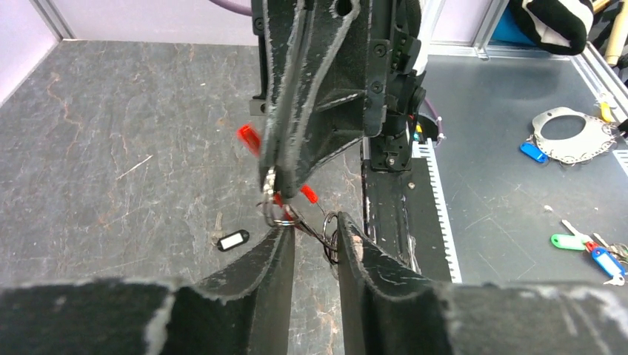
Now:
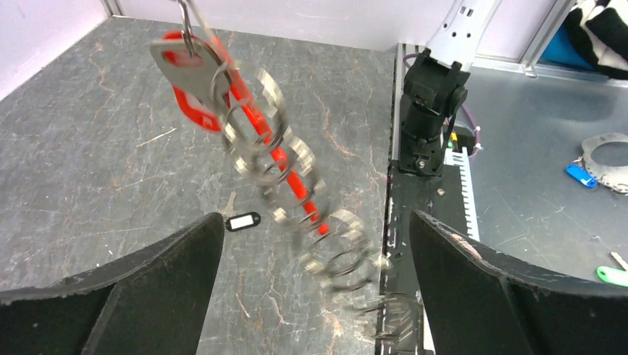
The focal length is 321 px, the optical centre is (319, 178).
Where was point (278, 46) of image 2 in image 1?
[240, 55]
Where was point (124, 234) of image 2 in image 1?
[120, 270]
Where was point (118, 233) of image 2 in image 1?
[115, 269]
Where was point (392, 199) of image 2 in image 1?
[368, 198]
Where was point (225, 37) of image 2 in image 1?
[185, 51]
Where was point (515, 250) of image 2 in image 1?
[482, 230]
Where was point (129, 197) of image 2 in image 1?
[118, 232]
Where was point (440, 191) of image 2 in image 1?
[411, 185]
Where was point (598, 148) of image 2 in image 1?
[547, 123]
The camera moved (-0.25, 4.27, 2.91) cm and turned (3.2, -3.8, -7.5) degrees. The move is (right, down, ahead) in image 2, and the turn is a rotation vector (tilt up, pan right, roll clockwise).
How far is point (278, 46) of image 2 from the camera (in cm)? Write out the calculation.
Match in image 1: (240, 55)
Lens distortion: small
Without the rotation = (240, 55) rotated by (-3.2, 3.8, 7.5) degrees = (278, 69)
Disparity in y = 69 − 46 = 23 px
Pixels from centre = 69 − 178 = -109 px
Depth = (focal length × move down − pixels from centre × move ahead) ÷ disparity = (321 × 4.27 − (-109) × 2.91) ÷ 23 = (1370.67 − (-317.19)) ÷ 23 = 1687.86 ÷ 23 = 73.4 cm
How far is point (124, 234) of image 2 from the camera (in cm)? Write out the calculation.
Match in image 1: (120, 270)
Lens distortion: small
Without the rotation = (120, 270) rotated by (-3.2, 3.8, 7.5) degrees = (135, 261)
Disparity in y = 261 − 234 = 27 px
Pixels from centre = 261 − 178 = 83 px
Depth = (focal length × move down − pixels from centre × move ahead) ÷ disparity = (321 × 4.27 − 83 × 2.91) ÷ 27 = (1370.67 − 241.53) ÷ 27 = 1129.14 ÷ 27 = 41.8 cm
